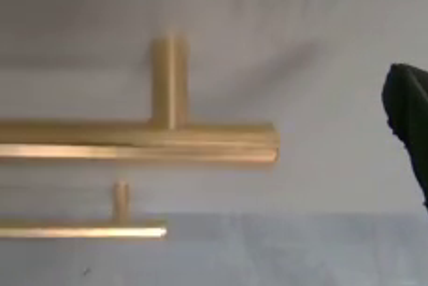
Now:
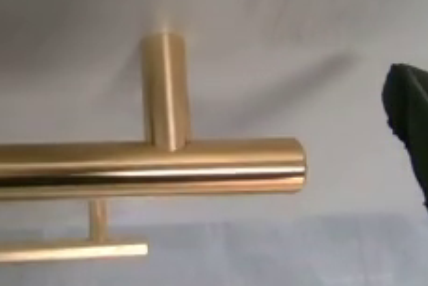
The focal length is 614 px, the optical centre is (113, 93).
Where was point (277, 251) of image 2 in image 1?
[293, 247]
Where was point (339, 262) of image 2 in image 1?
[353, 260]
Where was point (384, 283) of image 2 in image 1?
[397, 282]
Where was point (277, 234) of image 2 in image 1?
[294, 231]
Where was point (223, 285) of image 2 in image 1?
[240, 276]
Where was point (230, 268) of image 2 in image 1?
[248, 261]
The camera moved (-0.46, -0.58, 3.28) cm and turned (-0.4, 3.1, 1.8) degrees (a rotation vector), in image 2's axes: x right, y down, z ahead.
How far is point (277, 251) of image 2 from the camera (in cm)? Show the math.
In image 1: (293, 247)
Lens distortion: small
With the camera's turn undone = (293, 247) rotated by (0.4, -3.1, -1.8) degrees = (262, 235)
Disparity in y = 235 − 251 = -16 px
Pixels from centre = 235 − 93 = 142 px
Depth = (focal length × move down − pixels from centre × move ahead) ÷ disparity = (614 × (-0.58) − 142 × 3.28) ÷ (-16) = (-356.12 − 465.76) ÷ (-16) = -821.88 ÷ (-16) = 51.4 cm
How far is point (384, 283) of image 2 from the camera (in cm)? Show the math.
In image 1: (397, 282)
Lens distortion: small
With the camera's turn undone = (397, 282) rotated by (0.4, -3.1, -1.8) degrees = (363, 265)
Disparity in x = 363 − 384 = -21 px
Pixels from centre = 363 − 113 = 250 px
Depth = (focal length × move right − pixels from centre × move ahead) ÷ disparity = (614 × (-0.46) − 250 × 3.28) ÷ (-21) = (-282.44 − 820) ÷ (-21) = -1102.44 ÷ (-21) = 52.5 cm
